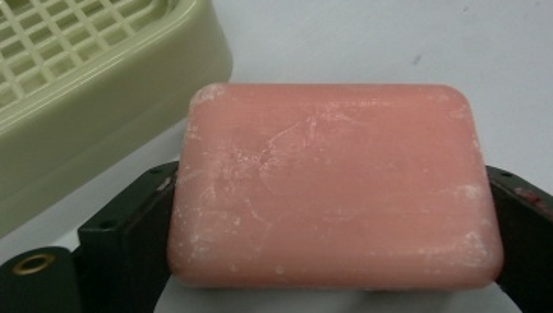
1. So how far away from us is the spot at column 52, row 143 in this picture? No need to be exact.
Maybe 9 cm.
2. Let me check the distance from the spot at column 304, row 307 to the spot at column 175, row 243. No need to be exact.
4 cm
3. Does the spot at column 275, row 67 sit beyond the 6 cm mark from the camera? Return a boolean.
true
